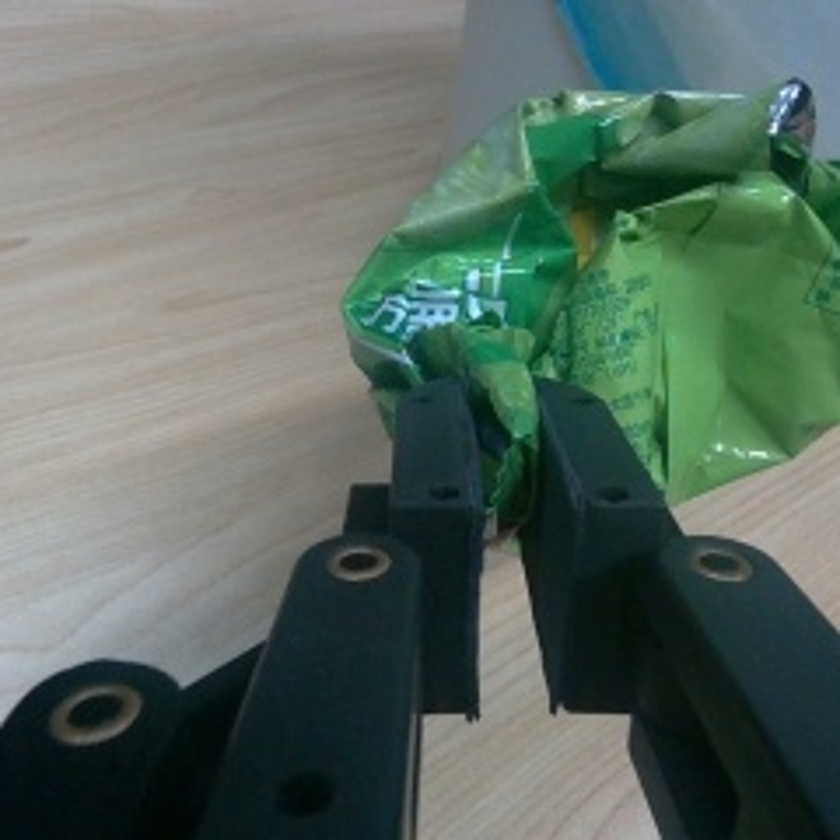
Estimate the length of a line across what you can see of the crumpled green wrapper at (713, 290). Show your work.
Real span: about 6.7 cm
Edge pixels: (692, 92), (733, 479)
Apparent span = sqrt((733 - 692)^2 + (479 - 92)^2) = 389 px
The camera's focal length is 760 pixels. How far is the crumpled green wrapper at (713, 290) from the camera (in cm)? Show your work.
Depth = focal length * real span / apparent span = 760 * 6.7 / 389 = 13.1 cm
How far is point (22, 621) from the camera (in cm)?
20.1
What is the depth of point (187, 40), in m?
0.393
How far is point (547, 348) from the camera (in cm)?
12.4
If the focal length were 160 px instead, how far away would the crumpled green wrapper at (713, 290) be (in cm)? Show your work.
Depth = focal length * real span / apparent span = 160 * 6.7 / 389 = 2.8 cm
